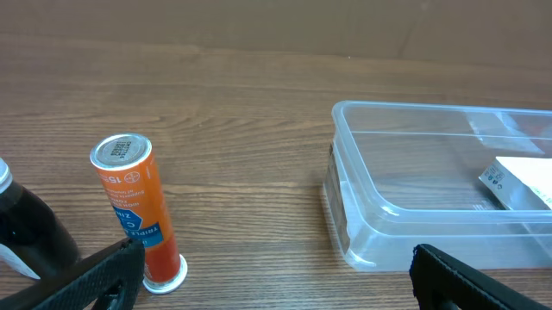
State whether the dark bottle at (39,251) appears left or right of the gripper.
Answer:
Left, that's it.
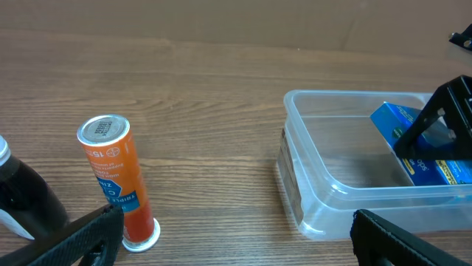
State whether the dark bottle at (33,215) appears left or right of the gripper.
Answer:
Left, that's it.
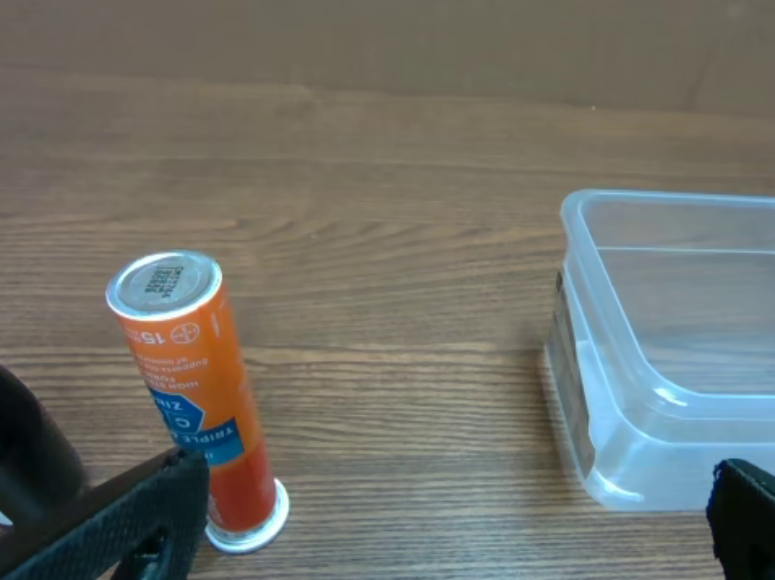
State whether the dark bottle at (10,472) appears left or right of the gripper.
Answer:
Left, that's it.
